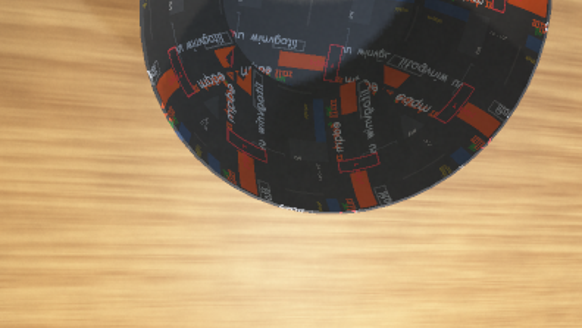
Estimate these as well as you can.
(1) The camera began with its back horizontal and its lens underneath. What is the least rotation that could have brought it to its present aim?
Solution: About 29°
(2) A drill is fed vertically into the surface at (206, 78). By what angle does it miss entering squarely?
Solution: About 61°
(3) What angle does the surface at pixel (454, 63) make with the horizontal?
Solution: About 61°
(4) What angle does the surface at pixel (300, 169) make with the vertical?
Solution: About 21°
